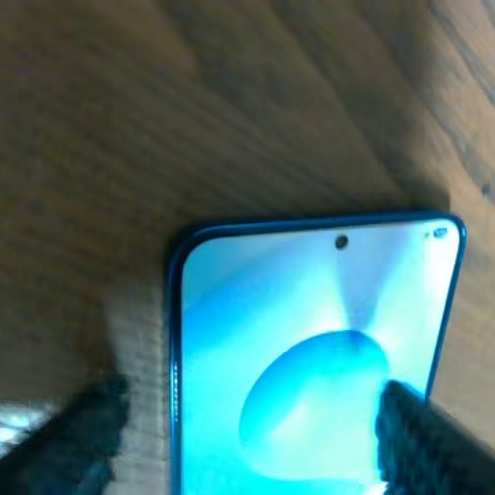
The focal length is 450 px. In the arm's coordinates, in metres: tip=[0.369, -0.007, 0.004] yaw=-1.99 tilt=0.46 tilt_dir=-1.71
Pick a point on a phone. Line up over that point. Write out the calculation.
Phone: at (311, 297)
Going straight down, the gripper lands at: (231, 383)
Gap right in the picture ≈ 0.019 m
Gap up in the picture ≈ 0.018 m
Picture right, in the arm's axes = (cos(yaw), sin(yaw)) = (cos(-1.99), sin(-1.99)) = (-0.407, -0.913)
Picture up, in the arm's axes = (-sin(yaw), cos(yaw)) = (0.913, -0.407)
Move = gap right * picture right + gap up * picture up = 0.019 * (-0.407, -0.913) + 0.018 * (0.913, -0.407) = (0.009, -0.025) m
New position = tip + move = (0.369, -0.007) + (0.009, -0.025) = (0.378, -0.032) m
Distance to move = sqrt(0.009^2 + (-0.025)^2) = 0.027 m
Lined up to begin with (within 0.02 m)? 0.027 >= 0.02, so no
